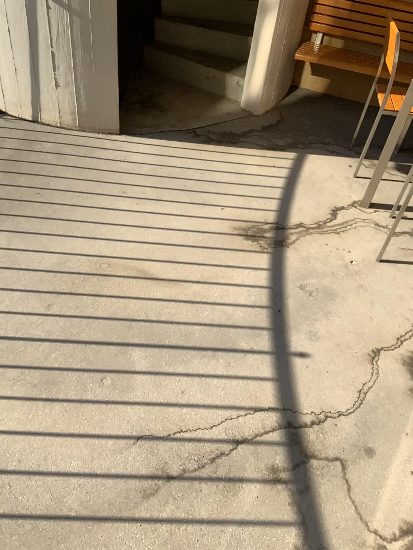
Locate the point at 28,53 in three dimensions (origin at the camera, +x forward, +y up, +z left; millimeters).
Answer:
(2707, 1293, 1055)

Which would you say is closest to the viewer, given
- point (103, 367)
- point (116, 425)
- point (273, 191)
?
point (116, 425)

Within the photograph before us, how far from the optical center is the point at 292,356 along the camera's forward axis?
1.85 m

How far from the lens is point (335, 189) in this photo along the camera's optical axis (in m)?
2.84

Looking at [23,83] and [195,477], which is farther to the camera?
[23,83]

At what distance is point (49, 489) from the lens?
1.37m

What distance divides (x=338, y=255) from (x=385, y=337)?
20.9 inches

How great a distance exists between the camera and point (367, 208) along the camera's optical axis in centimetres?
270

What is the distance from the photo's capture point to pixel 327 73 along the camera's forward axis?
3.65m

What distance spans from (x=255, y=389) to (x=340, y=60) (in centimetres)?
281

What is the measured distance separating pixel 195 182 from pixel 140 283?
907mm

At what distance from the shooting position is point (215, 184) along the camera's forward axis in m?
2.72

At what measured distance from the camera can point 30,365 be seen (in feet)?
5.51

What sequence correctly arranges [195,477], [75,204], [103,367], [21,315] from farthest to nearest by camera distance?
[75,204], [21,315], [103,367], [195,477]

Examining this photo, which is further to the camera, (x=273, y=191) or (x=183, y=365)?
(x=273, y=191)

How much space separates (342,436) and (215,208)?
4.53 ft

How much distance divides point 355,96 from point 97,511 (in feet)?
12.1

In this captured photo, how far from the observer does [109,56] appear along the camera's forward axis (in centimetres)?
268

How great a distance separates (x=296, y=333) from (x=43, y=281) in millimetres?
1110

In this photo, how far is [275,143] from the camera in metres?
3.21

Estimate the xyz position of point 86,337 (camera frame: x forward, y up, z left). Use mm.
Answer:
(1801, -250, 475)

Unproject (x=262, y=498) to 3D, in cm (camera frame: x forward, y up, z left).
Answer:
(143, -70, -17)

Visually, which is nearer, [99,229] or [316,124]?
[99,229]
